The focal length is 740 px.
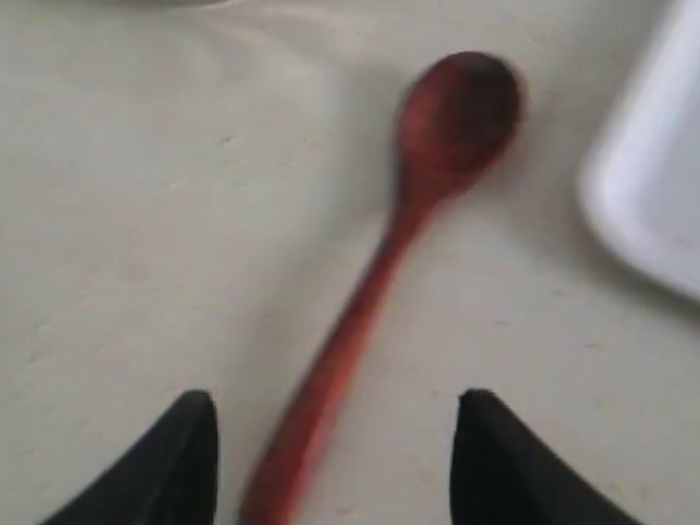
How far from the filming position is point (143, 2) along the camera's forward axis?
0.33 m

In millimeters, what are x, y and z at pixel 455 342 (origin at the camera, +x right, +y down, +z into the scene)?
(32, 24, 227)

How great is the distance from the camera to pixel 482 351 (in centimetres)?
22.4

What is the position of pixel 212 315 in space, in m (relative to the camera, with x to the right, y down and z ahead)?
(-0.045, 0.017, 0.244)

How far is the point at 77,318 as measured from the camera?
250 mm

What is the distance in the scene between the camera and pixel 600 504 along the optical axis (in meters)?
0.09

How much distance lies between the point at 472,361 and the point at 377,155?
0.281 feet

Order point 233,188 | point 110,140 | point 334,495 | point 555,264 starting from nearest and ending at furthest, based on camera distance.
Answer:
point 334,495
point 555,264
point 233,188
point 110,140

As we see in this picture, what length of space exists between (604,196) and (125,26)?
0.704 ft

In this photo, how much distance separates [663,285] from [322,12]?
0.575 feet

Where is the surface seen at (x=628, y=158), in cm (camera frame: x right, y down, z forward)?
(9.2, -3.4, 24.7)

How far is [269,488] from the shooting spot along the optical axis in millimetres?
206

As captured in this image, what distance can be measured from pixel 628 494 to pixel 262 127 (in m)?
0.18

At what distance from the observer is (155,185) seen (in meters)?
0.27

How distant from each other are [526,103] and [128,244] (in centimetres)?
15.2

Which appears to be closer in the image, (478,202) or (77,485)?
(77,485)

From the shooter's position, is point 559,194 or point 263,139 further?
point 263,139

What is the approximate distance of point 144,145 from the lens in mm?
285

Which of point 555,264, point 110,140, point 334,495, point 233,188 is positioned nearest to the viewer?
point 334,495

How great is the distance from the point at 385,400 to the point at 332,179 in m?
0.09

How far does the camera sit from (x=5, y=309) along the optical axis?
0.841 feet

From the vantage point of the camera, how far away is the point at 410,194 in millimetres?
245

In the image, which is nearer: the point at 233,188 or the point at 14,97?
the point at 233,188
